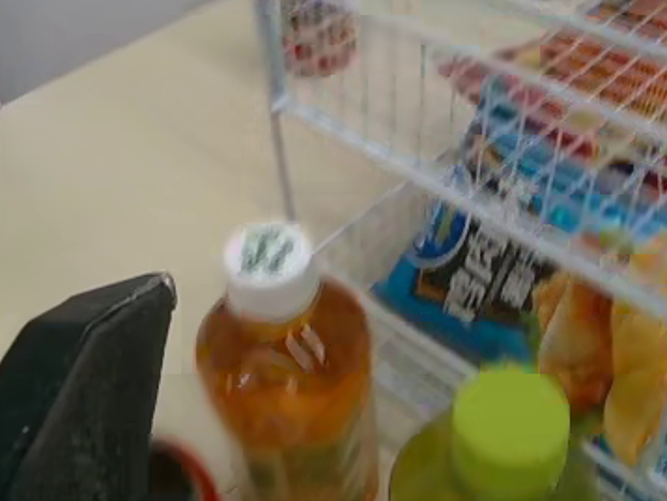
| the spot at [494, 470]/the spot at [70, 436] farther from lens | spot at [494, 470] |
| Euclidean the spot at [346, 240]–the spot at [615, 337] (mm) | 174 |
| the spot at [615, 337] depth (from camera) (mm) | 288 |
| further back: the spot at [346, 240] or the spot at [273, 438] | spot at [346, 240] |
| depth to the spot at [32, 391] (mm) | 69 |
| 3D dist the spot at [494, 470] to the spot at [273, 438] (mm) | 97 |
| point-to-point distance the spot at [70, 436]–the spot at [32, 391] (mm) | 5 |
| range to the spot at [348, 357] (mm) | 254 |
